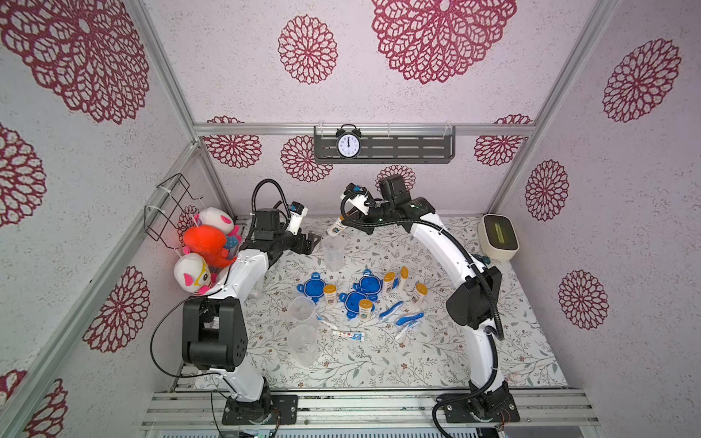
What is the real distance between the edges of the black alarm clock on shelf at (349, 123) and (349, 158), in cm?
12.5
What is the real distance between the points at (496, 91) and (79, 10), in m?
1.079
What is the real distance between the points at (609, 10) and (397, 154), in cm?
63.0
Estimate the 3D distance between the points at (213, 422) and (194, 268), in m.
0.430
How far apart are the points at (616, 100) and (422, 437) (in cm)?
100.3
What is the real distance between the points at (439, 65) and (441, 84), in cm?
5.7
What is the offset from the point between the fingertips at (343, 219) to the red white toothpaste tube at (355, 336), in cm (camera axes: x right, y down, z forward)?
3.6, 37.6, 2.9
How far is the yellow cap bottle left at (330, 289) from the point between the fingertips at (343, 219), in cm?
22.9
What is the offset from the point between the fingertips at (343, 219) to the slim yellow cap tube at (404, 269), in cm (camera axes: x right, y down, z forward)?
20.4, 16.4, 7.2
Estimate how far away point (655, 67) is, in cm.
60.3
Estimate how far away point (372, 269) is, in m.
1.066
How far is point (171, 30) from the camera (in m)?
0.743
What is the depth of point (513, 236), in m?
1.079
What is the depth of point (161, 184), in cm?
80.4
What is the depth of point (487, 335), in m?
0.611
